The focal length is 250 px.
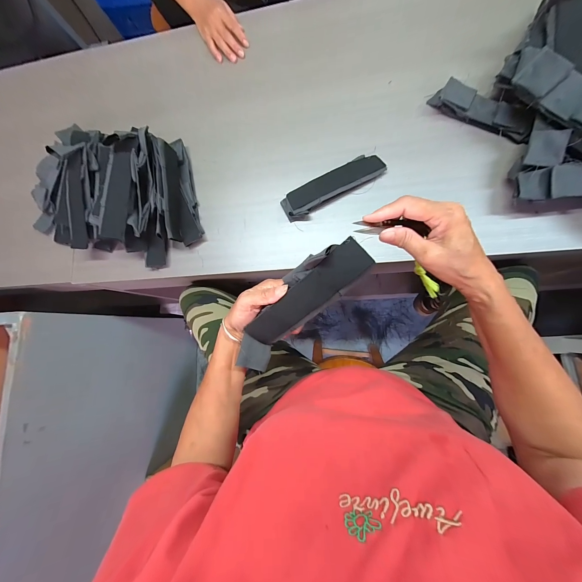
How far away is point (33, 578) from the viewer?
54.5cm

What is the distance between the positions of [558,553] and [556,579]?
0.061 feet

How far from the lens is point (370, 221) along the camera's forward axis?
0.864ft

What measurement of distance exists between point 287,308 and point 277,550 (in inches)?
8.11

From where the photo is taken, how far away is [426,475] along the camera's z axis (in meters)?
0.21

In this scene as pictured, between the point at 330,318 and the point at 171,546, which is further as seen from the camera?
the point at 330,318

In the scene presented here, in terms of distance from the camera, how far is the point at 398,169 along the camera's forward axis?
1.572 ft

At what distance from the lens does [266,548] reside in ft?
0.55

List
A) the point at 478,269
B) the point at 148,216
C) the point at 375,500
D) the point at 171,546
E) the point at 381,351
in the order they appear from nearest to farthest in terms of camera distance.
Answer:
1. the point at 171,546
2. the point at 375,500
3. the point at 478,269
4. the point at 148,216
5. the point at 381,351

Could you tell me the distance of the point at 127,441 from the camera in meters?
0.76

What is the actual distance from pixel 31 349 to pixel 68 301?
3.500ft

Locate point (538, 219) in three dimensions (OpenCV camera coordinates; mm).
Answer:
(407, -118, 410)

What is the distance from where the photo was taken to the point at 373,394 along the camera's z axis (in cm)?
33.1

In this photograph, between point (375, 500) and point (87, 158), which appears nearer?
point (375, 500)

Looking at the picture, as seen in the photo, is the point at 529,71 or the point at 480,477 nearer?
the point at 480,477

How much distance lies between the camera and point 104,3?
1.21 m

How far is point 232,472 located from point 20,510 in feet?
2.31

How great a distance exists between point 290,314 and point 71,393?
27.78 inches

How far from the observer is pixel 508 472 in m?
0.21

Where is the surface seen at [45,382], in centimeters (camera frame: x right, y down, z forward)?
(-58.9, 22.0, 60.0)

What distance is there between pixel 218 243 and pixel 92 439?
0.66 meters

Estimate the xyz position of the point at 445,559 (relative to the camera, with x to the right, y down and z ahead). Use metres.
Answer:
(0.097, 0.168, 0.156)

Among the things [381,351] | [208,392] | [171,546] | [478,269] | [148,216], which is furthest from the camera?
[381,351]
